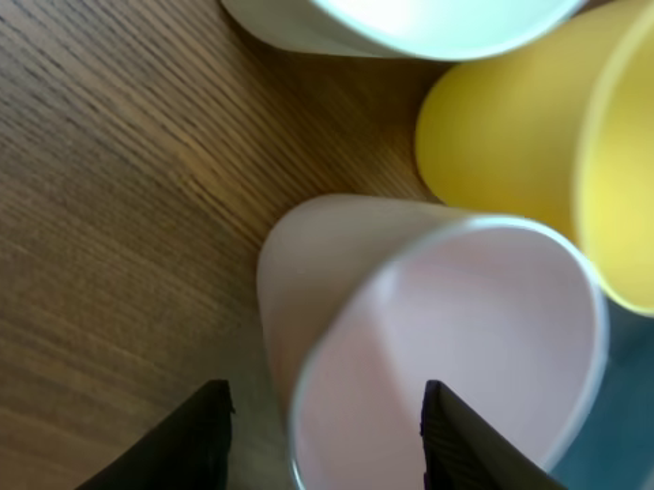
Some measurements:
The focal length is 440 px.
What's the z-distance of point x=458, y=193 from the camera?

14.4 centimeters

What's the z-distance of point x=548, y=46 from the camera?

10.0 centimeters

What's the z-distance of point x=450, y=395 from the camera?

8.3 centimeters

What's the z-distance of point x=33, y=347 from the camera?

14.1 centimeters

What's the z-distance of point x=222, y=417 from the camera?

9.0 centimeters

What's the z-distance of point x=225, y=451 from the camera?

9.1 centimeters

